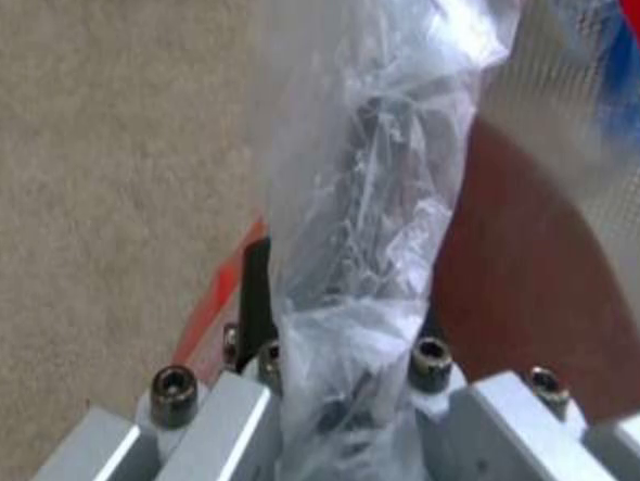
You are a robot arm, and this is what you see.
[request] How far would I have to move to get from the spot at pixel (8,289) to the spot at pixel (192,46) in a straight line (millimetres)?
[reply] They're about 273 mm apart.
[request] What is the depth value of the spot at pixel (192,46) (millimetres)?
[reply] Estimated at 568 mm.
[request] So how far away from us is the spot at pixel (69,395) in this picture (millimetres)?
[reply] The camera is 403 mm from the spot at pixel (69,395).
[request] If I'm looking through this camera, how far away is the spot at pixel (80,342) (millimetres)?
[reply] About 419 mm from the camera.
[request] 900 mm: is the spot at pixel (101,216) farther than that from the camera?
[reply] No
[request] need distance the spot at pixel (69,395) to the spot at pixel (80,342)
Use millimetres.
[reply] I get 33 mm.
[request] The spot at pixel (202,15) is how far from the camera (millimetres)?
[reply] Its depth is about 588 mm.
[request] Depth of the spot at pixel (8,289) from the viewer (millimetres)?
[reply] Somewhere near 407 mm.
